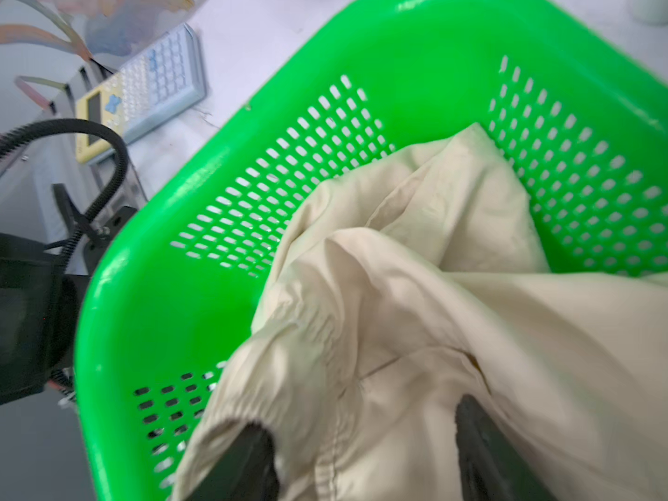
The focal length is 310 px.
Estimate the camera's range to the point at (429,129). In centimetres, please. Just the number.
17.8
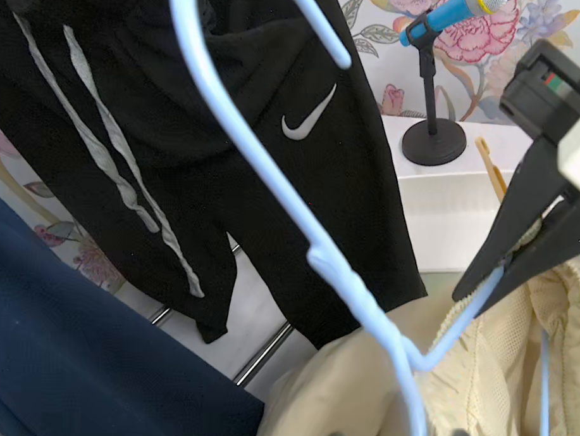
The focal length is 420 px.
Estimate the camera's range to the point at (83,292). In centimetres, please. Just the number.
24.3
